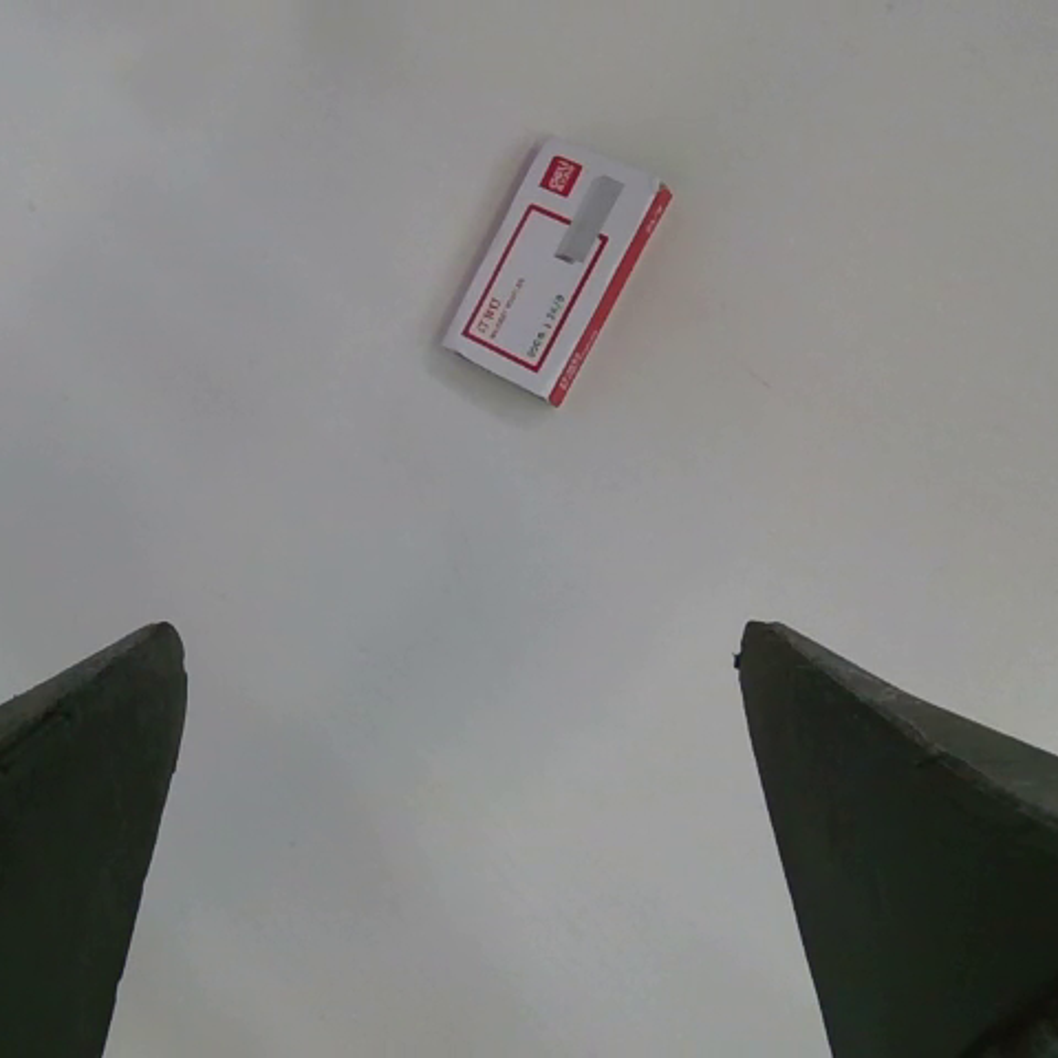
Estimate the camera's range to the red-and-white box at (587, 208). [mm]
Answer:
Its depth is about 272 millimetres.
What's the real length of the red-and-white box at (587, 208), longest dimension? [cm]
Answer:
Approximately 6.8 centimetres.
